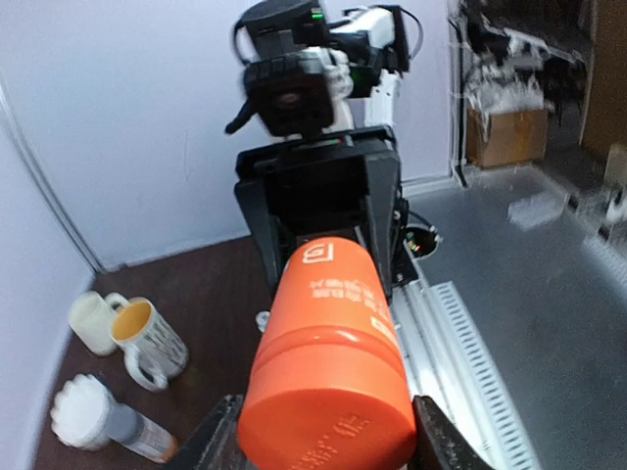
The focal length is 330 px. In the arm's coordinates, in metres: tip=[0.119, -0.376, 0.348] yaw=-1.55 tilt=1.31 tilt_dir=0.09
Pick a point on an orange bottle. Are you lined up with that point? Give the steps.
Orange bottle: at (327, 405)
Spot straight below the gripper: (326, 415)
Error right in the image ≈ 0.006 m
Error up in the image ≈ -0.007 m (measured parallel to the ground, though from here the point appears above the landing spot)
Image right, in the arm's axes = (cos(yaw), sin(yaw)) = (cos(-1.55), sin(-1.55)) = (0.021, -1.000)
Image up, in the arm's axes = (-sin(yaw), cos(yaw)) = (1.000, 0.021)
Move = error right × image right + error up × image up = 0.006 × (0.021, -1.000) + (-0.007) × (1.000, 0.021) = (-0.007, -0.006) m
Goal = tip + move = (0.119, -0.376) + (-0.007, -0.006) = (0.112, -0.382) m
Length of the move = √((-0.007)² + (-0.006)²) = 0.009 m
Lined up (within 0.02 m)? 0.009 < 0.02, so yes
